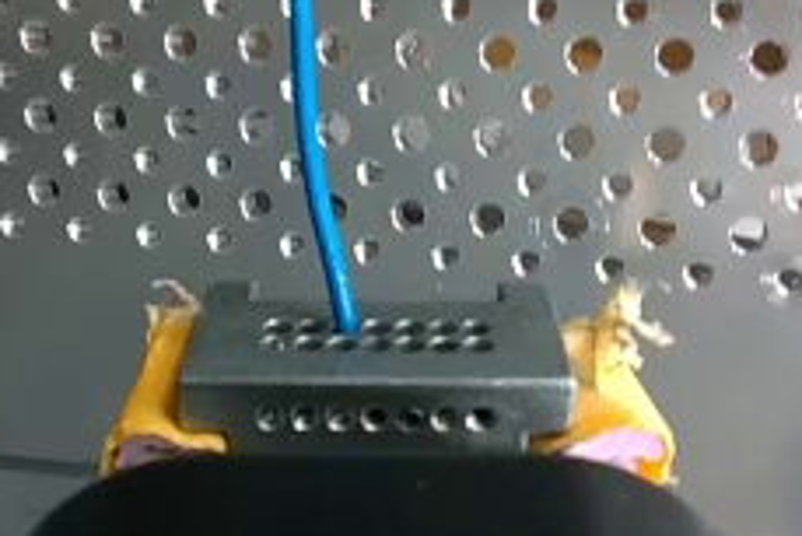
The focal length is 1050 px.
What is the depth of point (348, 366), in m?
0.12
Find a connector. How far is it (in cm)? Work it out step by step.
Position in the image: (369, 352)
Endpoints: (183, 366), (569, 366)
Apparent size = 569 - 183 = 386 px
True size ~ 4.3 cm
Depth = focal length * true size / apparent size = 1050 * 4.3 / 386 = 11.7 cm
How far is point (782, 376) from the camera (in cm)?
24.7
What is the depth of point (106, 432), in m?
0.29
